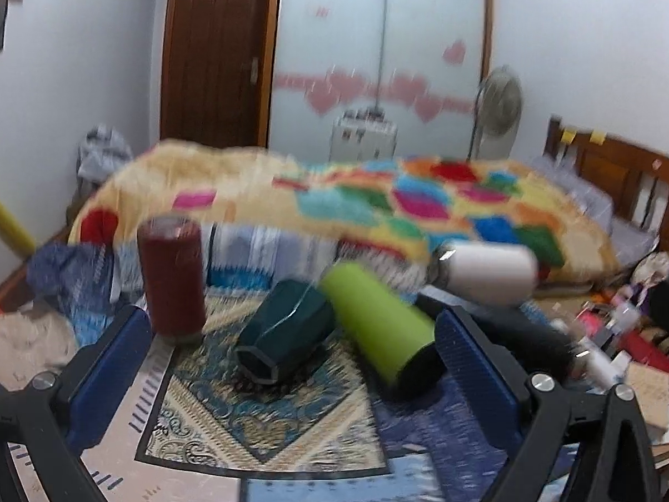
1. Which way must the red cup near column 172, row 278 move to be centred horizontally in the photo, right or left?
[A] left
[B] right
B
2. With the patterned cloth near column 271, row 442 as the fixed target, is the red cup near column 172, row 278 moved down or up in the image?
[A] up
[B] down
B
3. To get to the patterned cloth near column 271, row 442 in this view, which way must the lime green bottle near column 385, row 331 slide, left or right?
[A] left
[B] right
A
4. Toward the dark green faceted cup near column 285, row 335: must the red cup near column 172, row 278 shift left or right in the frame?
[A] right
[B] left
A
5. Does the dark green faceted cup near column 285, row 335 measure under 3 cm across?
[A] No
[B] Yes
A
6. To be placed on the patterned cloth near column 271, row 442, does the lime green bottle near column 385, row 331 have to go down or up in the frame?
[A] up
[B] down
B
